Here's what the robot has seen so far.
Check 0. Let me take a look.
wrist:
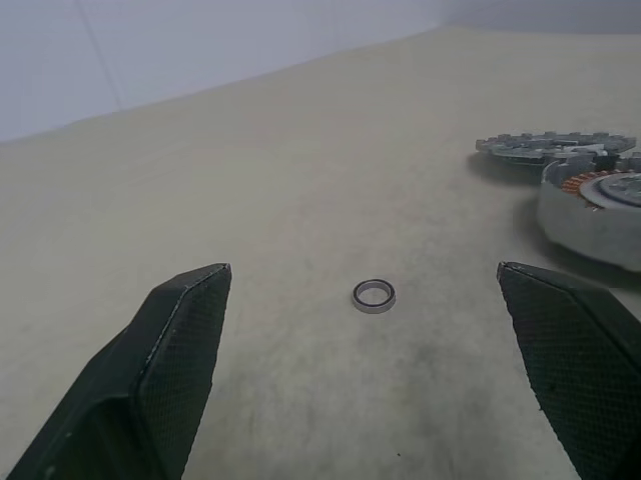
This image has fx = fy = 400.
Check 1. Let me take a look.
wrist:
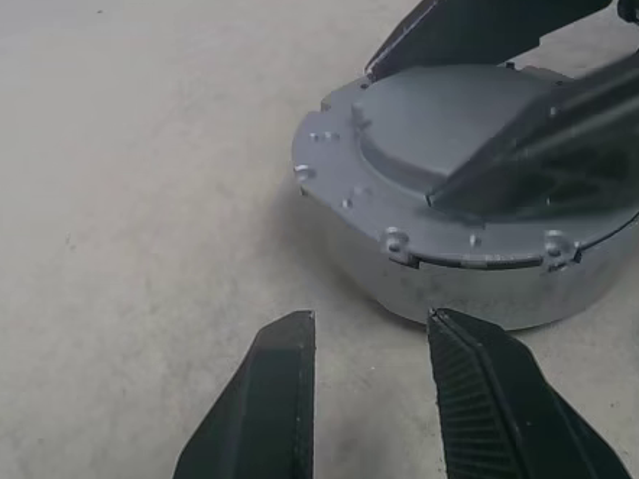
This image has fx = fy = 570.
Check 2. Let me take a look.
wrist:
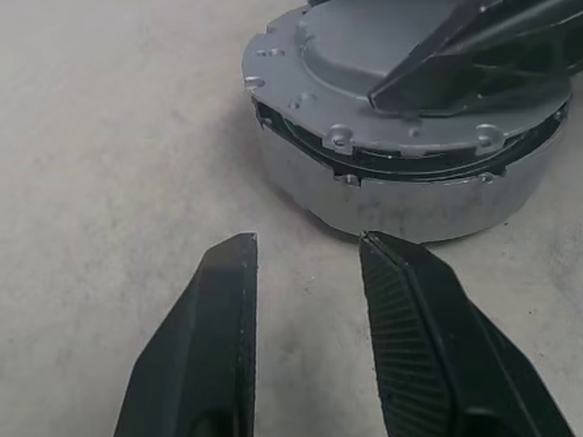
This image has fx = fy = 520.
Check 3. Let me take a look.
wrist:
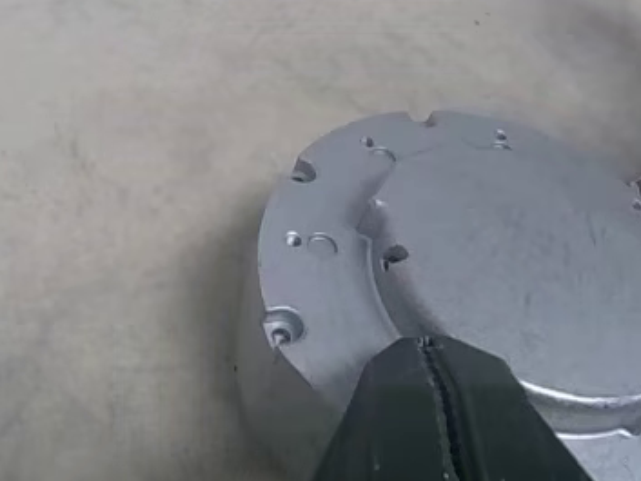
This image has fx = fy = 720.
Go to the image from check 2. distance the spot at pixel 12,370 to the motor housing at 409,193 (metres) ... 0.108
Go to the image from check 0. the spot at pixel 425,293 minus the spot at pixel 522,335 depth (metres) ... 0.079
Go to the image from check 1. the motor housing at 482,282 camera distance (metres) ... 0.118
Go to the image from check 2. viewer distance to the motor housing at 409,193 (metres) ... 0.122
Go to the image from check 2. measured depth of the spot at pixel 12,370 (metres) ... 0.128
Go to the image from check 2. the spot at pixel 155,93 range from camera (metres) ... 0.196
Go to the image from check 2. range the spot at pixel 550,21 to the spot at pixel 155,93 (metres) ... 0.142
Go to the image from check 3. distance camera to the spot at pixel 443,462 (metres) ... 0.066
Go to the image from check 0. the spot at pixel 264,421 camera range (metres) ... 0.129
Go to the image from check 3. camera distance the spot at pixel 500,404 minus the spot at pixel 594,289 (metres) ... -0.047
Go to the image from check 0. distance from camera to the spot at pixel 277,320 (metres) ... 0.168
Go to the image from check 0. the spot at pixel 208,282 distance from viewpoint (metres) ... 0.086
